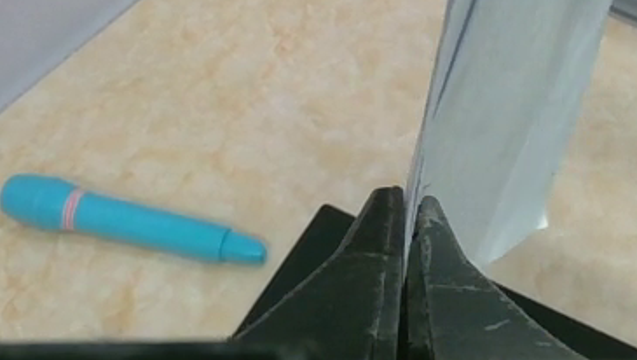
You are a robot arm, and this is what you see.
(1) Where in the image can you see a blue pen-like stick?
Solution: <126, 219>
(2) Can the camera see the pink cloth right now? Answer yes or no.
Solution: no
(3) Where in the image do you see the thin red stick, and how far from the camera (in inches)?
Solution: This photo doesn't show any thin red stick.
